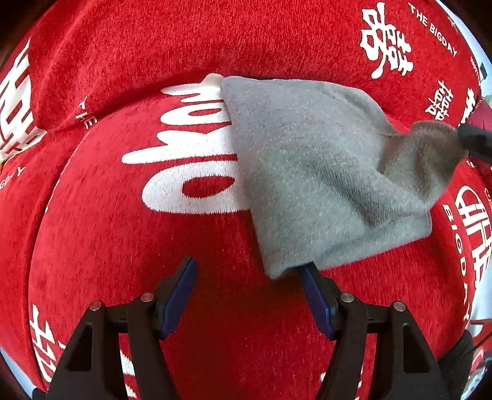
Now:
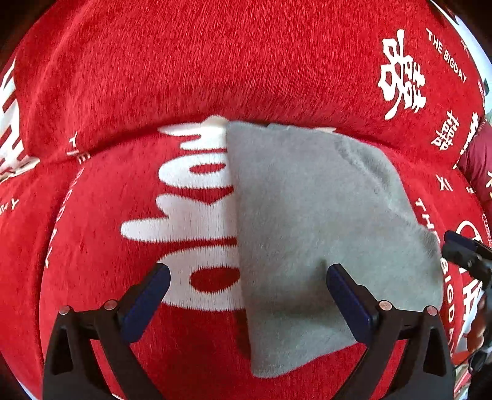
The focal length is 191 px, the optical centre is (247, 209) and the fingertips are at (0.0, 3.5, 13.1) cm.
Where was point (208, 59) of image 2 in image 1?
[205, 25]
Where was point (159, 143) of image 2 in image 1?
[162, 101]
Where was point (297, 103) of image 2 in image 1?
[284, 59]
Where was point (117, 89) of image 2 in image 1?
[126, 53]
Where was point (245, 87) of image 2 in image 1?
[237, 45]
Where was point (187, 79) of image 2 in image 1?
[187, 41]
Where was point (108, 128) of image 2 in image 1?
[116, 88]
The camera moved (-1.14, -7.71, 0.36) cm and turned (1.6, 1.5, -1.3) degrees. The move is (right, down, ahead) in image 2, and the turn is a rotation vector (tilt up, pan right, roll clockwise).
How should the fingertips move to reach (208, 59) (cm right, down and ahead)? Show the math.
In image 1: (205, 25)
Lens distortion: too large to triangulate
Estimated depth: about 16.5 cm
Right of the camera: about -4.4 cm
Down from the camera: about -17.1 cm
Offset = (right, down, depth) - fingertips = (-4.4, -17.1, 16.5) - (0.0, 3.5, 13.1) = (-4.4, -20.6, 3.4) cm
Would the fingertips close on that exact spot? no
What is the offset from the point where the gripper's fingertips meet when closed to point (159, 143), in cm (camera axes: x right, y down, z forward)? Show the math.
In image 1: (162, 101)
Lens distortion: too large to triangulate
Estimated depth: about 25.9 cm
Right of the camera: about -13.5 cm
Down from the camera: about -10.1 cm
Offset = (right, down, depth) - fingertips = (-13.5, -10.1, 25.9) - (0.0, 3.5, 13.1) = (-13.5, -13.6, 12.8) cm
Would the fingertips close on that exact spot? no
